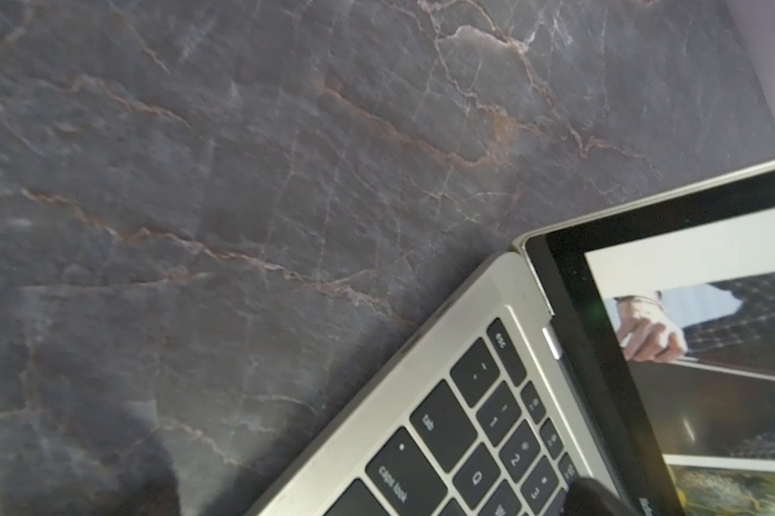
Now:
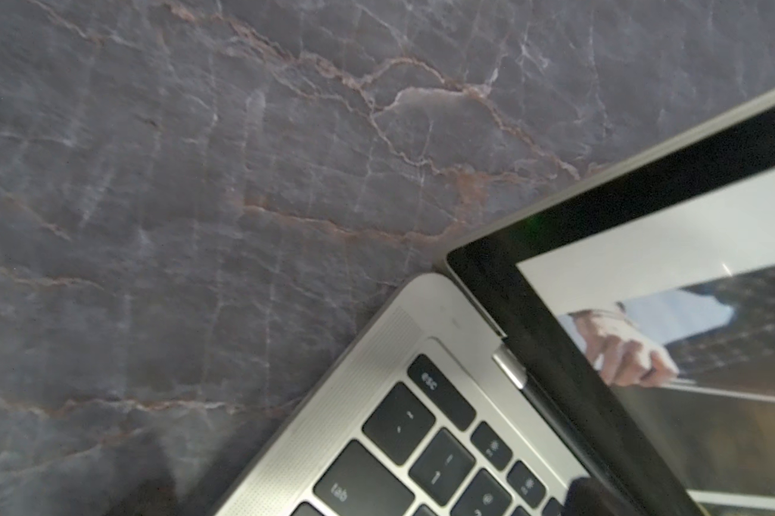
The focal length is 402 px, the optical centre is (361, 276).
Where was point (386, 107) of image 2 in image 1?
[448, 36]
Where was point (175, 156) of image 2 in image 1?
[272, 23]
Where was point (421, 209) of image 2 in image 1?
[464, 135]
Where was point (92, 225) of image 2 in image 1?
[189, 63]
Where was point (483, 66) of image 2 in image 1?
[524, 26]
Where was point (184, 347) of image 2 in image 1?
[254, 205]
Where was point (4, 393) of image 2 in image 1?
[83, 205]
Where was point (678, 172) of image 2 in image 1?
moved
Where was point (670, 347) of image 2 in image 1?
moved
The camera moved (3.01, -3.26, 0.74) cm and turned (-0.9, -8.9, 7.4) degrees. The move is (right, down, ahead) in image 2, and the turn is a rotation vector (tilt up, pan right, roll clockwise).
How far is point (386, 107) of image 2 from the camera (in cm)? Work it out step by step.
In image 1: (448, 36)
Lens distortion: small, but non-square pixels can throw off triangulation
Depth by eye ~ 11.4 cm
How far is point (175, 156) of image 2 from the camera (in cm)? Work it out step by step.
In image 1: (272, 23)
Lens distortion: small, but non-square pixels can throw off triangulation
Depth by eye ~ 9.6 cm
